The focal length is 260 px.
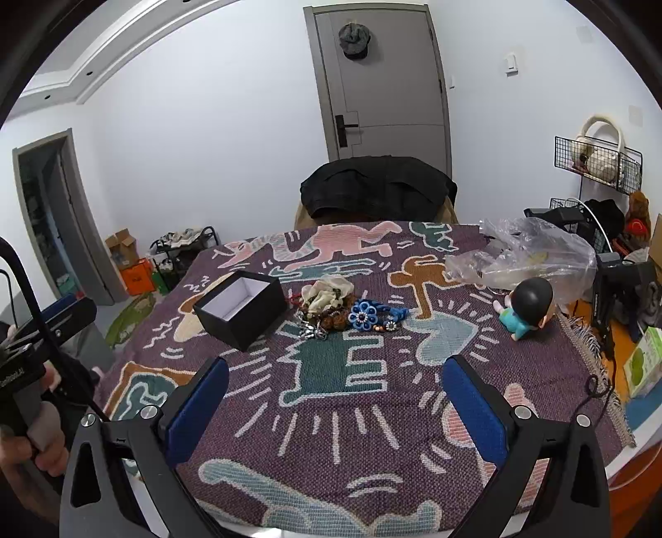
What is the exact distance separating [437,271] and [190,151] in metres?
1.996

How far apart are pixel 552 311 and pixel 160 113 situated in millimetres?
2471

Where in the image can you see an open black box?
[241, 306]

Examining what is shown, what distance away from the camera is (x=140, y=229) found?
1914mm

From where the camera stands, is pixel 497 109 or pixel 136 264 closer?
pixel 497 109

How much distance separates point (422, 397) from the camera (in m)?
0.242

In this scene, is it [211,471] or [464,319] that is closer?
[211,471]

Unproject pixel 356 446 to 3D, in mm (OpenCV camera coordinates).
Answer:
(21, 161, 216)

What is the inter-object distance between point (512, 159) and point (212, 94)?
6.421 ft

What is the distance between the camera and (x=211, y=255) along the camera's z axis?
65.1cm

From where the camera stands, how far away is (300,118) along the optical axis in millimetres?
1469

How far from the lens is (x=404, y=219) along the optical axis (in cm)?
70.9

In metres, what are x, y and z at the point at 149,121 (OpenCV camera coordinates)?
(-1.539, -1.358, 1.360)

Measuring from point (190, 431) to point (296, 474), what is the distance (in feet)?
0.611

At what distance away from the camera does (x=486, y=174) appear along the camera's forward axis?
3.725 ft

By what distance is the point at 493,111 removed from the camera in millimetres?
854

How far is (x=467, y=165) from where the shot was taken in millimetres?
1338

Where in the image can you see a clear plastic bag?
(526, 257)

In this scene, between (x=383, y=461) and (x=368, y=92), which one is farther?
(x=368, y=92)
